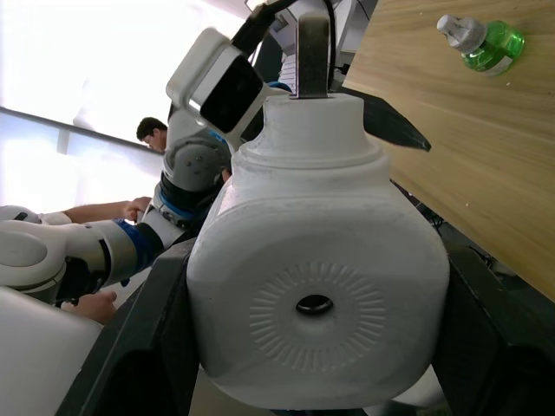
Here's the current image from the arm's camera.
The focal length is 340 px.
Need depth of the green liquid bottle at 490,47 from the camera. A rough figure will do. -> About 30 centimetres.
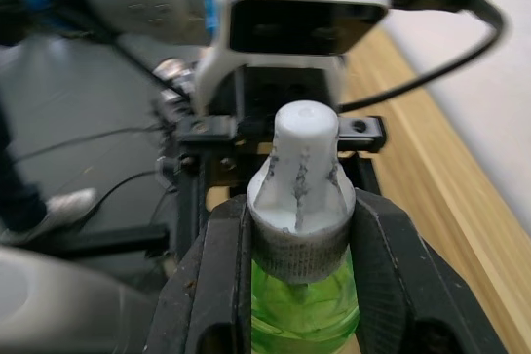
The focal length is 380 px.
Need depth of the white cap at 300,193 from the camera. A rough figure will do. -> About 8 centimetres.
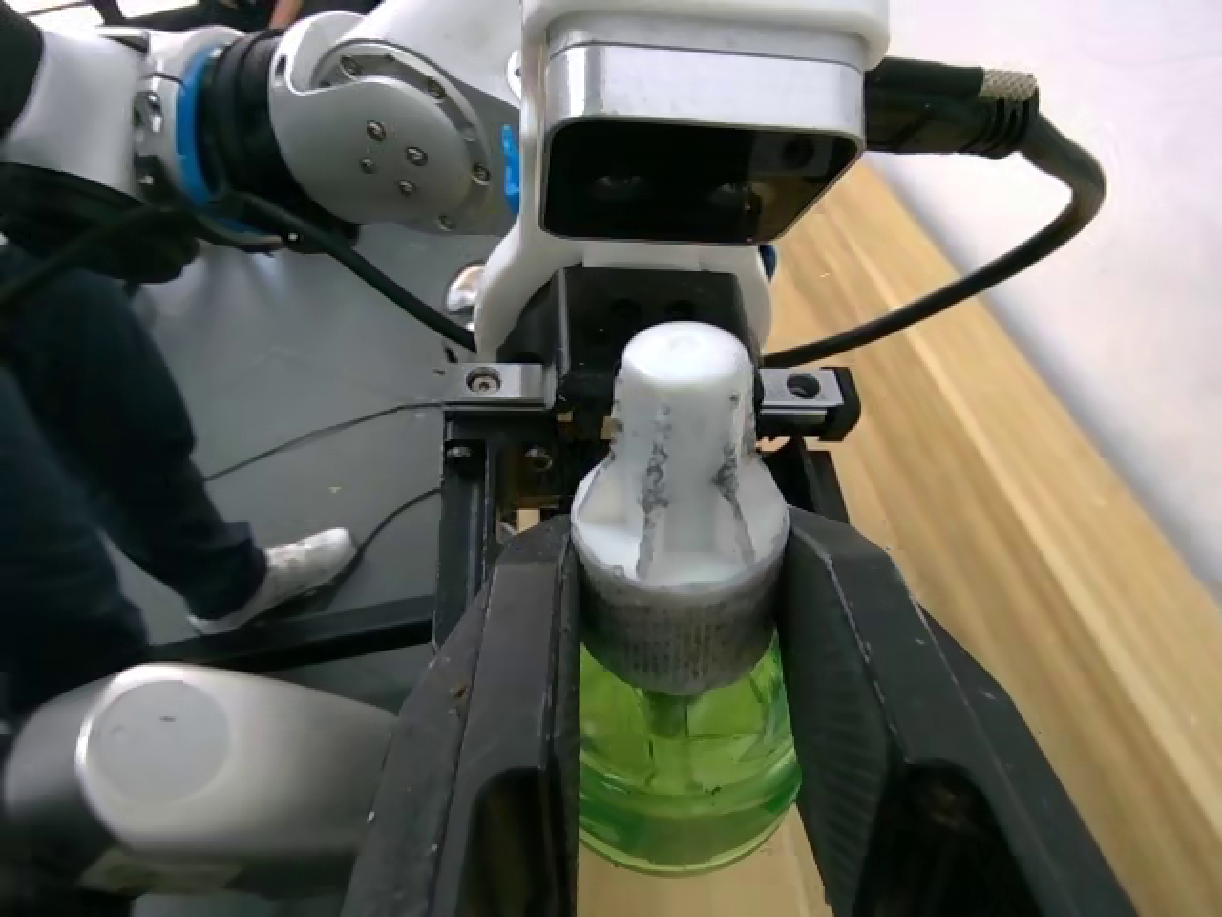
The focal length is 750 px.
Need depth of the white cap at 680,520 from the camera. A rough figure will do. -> About 8 centimetres.
